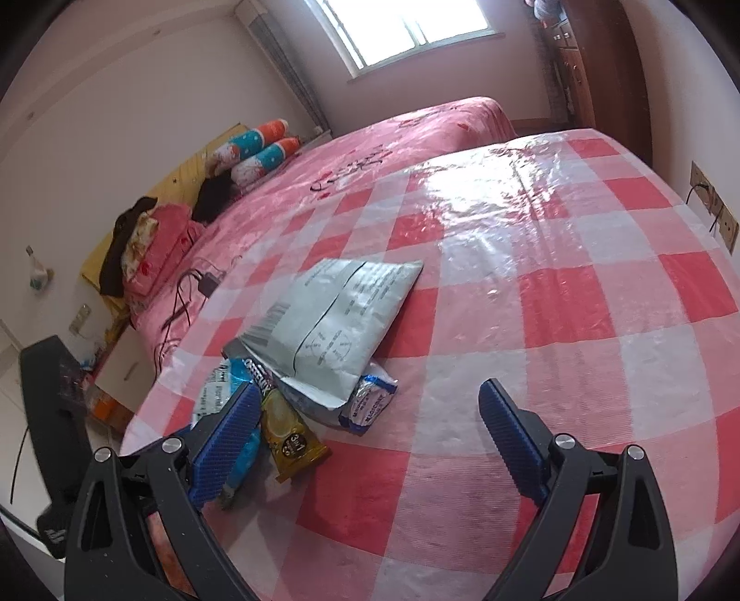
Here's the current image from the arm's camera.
The spot at pixel (209, 236) lies at roughly 1.419 metres from the camera.
Between the spot at pixel (375, 548) and the spot at pixel (581, 319), the one that comes first in depth is the spot at pixel (375, 548).
The spot at pixel (337, 113) appears at a camera distance of 2.441 metres.
Of the two, the spot at pixel (348, 551) and the spot at pixel (443, 245), the one nearest the camera is the spot at pixel (348, 551).
Relative to the camera, the spot at pixel (350, 524) sits at a depth of 0.112 metres.
Between the spot at pixel (443, 245) and the spot at pixel (581, 319), the distance is 0.128 metres.
